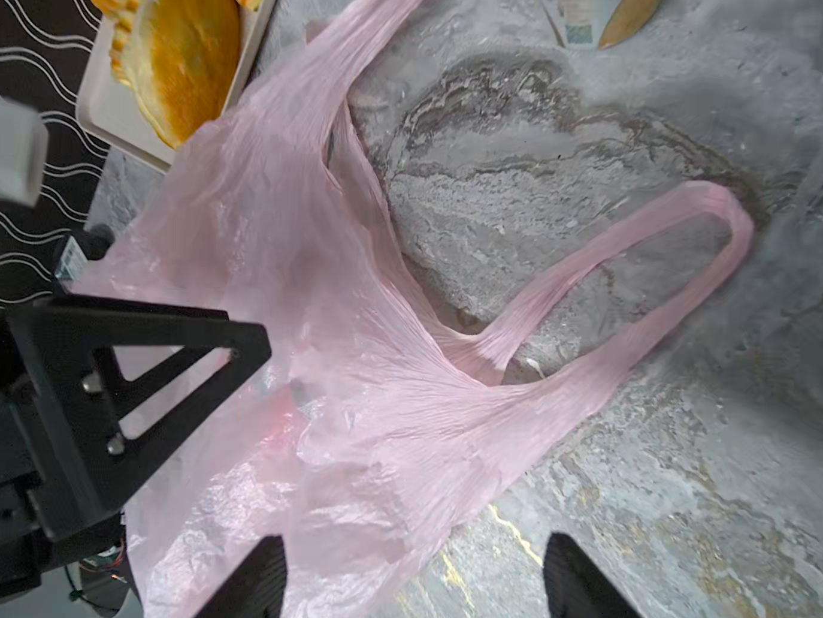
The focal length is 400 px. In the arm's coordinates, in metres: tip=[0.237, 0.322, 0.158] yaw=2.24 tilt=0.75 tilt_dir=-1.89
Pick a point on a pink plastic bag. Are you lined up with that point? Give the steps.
Pink plastic bag: pixel (369, 440)
Going straight down, the gripper lands at: (521, 466)
Gap right in the picture ≈ -0.100 m
Gap up in the picture ≈ 0.006 m
Picture right, in the arm's axes = (cos(yaw), sin(yaw)) = (cos(2.24), sin(2.24)) = (-0.620, 0.784)
Picture up, in the arm's axes = (-sin(yaw), cos(yaw)) = (-0.784, -0.620)
Move = gap right * picture right + gap up * picture up = -0.100 * (-0.620, 0.784) + 0.006 * (-0.784, -0.620) = (0.057, -0.082) m
Goal = tip + move = (0.237, 0.322) + (0.057, -0.082) = (0.294, 0.240) m
Length of the move = sqrt(0.057^2 + (-0.082)^2) = 0.100 m
Lined up (within 0.02 m)? 0.100 >= 0.02, so no
